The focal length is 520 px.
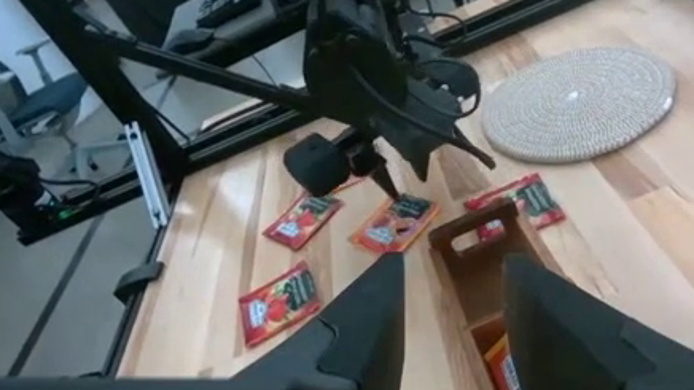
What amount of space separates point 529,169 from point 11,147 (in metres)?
3.268

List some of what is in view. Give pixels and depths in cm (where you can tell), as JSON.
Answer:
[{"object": "wooden tray", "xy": [470, 245], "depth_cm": 41.1}, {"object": "round woven disc", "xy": [580, 99], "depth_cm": 50.9}, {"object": "orange sachet", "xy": [395, 223], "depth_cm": 50.3}, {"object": "red sachet", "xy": [508, 379]}]

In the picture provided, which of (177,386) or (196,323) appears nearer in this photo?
(177,386)

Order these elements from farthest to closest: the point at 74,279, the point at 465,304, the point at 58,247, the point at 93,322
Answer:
the point at 58,247
the point at 74,279
the point at 93,322
the point at 465,304

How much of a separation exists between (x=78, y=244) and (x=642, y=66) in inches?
116.47

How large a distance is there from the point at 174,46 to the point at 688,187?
966mm

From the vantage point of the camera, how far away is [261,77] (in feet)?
3.250

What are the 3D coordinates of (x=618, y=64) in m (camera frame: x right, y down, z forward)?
(0.292, -0.140, 0.523)

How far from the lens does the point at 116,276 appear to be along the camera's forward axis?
2.476 m

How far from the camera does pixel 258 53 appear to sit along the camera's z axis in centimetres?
108.3

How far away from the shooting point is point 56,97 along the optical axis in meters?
3.199

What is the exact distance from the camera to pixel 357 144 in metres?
0.437

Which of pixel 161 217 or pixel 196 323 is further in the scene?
pixel 161 217

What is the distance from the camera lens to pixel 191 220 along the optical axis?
689 millimetres

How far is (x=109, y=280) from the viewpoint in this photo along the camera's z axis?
8.102ft

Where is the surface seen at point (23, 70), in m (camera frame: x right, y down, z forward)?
(-2.042, -0.792, 3.495)

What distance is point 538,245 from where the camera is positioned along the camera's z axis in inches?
13.64

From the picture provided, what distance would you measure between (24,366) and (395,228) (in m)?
2.301
